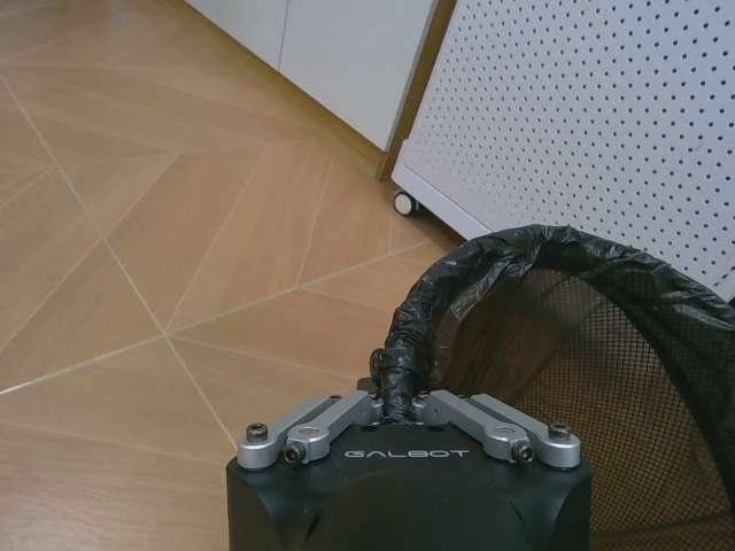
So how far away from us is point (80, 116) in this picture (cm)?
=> 84.3 cm
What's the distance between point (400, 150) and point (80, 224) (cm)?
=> 55.0 cm
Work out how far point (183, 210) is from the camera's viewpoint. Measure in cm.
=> 73.2 cm
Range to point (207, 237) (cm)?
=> 70.3 cm
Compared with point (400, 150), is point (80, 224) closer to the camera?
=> yep
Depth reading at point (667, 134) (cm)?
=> 54.5 cm
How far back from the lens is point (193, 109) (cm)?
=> 98.6 cm
